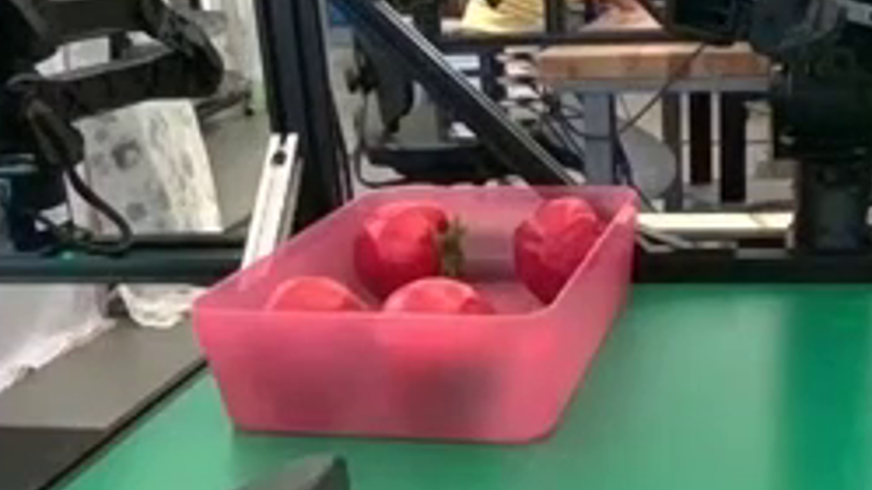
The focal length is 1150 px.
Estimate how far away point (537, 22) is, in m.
2.429
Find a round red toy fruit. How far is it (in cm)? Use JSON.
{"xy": [562, 229], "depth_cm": 71.9}
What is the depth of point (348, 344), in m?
0.547
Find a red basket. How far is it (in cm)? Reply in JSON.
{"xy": [428, 376], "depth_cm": 54.6}
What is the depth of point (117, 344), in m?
3.482
